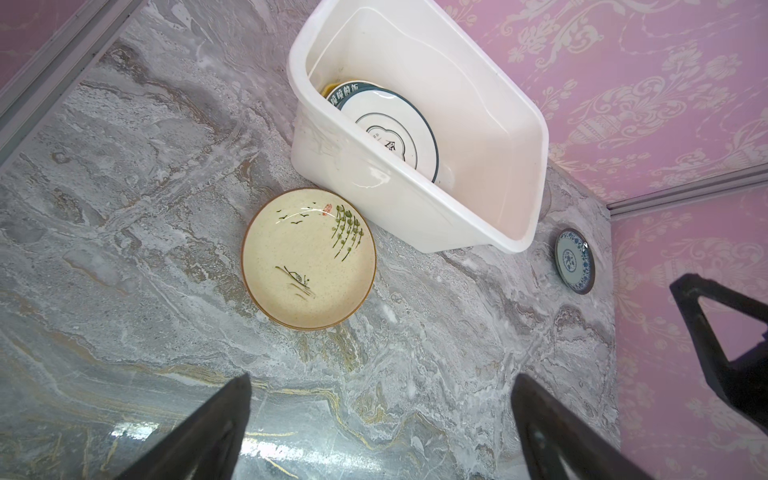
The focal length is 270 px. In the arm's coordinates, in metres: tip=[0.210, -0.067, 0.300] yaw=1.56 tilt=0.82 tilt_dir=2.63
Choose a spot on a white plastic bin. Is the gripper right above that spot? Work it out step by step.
White plastic bin: pixel (374, 195)
Going straight down, the gripper lands at: (274, 329)
Error right in the image ≈ 0.099 m
Error up in the image ≈ 0.156 m
Image right, in the arm's axes = (cos(yaw), sin(yaw)) = (cos(1.56), sin(1.56)) = (0.011, 1.000)
Image up, in the arm's axes = (-sin(yaw), cos(yaw)) = (-1.000, 0.011)
Move = error right × image right + error up × image up = 0.099 × (0.011, 1.000) + 0.156 × (-1.000, 0.011) = (-0.155, 0.101) m
New position = tip + move = (0.210, -0.067) + (-0.155, 0.101) = (0.055, 0.034) m
Distance to move = √((-0.155)² + 0.101²) = 0.185 m
Lined up (within 0.02 m)? 0.185 ≥ 0.02, so no
